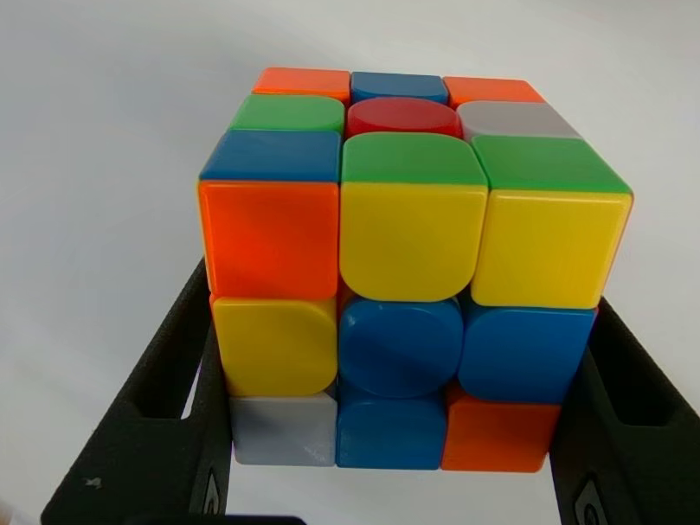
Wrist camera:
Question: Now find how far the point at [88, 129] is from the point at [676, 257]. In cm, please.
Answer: 24.3 centimetres

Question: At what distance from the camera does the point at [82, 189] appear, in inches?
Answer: 9.4 inches

